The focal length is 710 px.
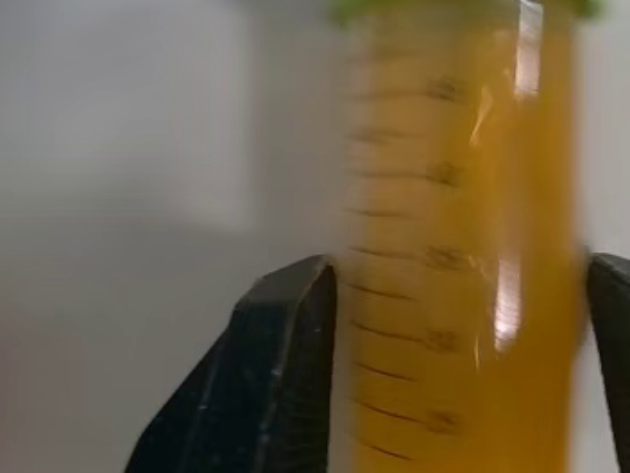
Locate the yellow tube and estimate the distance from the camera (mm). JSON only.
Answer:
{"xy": [459, 271], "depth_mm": 87}

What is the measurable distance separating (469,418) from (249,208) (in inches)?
1.76

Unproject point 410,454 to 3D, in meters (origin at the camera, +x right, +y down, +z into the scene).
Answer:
(0.013, 0.029, 0.093)

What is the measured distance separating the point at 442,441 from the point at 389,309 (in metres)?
0.018

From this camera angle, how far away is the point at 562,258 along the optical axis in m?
0.090

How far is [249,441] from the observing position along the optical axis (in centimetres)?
6.6

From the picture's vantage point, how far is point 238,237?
0.358 ft

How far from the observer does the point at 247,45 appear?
0.109m

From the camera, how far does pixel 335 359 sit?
0.106 meters

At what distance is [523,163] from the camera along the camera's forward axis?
0.281 feet

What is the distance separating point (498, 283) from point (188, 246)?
0.049 metres

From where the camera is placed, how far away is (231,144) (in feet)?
0.361

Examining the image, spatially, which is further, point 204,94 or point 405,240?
point 204,94

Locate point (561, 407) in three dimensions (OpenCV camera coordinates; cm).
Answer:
(3.3, 2.3, 9.2)

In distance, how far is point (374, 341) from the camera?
9.6 cm

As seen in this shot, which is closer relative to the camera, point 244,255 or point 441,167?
point 441,167

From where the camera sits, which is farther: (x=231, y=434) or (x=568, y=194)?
(x=568, y=194)

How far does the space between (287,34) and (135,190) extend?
34mm
